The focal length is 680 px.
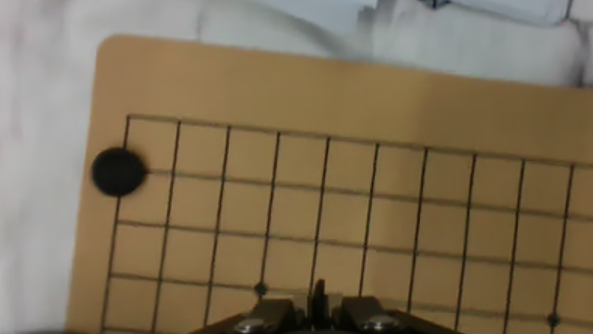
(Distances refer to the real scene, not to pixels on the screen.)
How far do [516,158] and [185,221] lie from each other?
15.3 centimetres

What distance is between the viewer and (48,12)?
11.90 inches

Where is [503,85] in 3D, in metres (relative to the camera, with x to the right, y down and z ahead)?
(0.094, -0.037, 0.302)

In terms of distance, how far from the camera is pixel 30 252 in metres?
0.310

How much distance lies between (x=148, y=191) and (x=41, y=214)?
0.047 metres

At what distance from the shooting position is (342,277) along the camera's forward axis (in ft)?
1.018

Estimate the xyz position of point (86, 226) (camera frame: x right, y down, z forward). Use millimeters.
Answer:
(-93, 26, 310)

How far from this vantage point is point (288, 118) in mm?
305

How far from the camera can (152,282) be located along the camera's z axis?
0.311 m

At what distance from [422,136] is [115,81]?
13.9cm

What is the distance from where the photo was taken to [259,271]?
31.1cm

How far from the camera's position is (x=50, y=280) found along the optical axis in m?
0.311

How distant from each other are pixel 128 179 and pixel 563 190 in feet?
0.643

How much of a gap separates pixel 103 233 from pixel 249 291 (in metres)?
0.070

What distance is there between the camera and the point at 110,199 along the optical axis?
30.9 centimetres

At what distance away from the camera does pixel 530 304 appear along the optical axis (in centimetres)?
31.1

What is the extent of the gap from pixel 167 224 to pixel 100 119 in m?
0.056

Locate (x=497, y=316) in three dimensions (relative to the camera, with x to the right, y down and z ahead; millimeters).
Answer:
(91, 68, 311)
